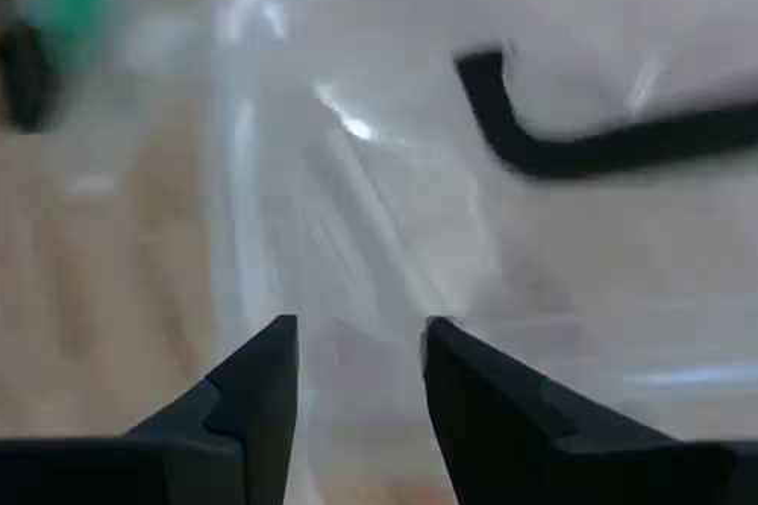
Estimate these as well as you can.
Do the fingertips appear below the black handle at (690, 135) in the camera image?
Yes.
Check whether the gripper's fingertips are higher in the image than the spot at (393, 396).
Yes.
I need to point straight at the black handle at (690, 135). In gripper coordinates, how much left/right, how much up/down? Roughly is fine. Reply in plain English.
To line the gripper up with the black handle at (690, 135) in its own frame, it should move 166 mm to the right and 27 mm up.
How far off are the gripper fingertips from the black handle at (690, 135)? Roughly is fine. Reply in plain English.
The separation between the fingertips and the black handle at (690, 135) measures 218 mm.
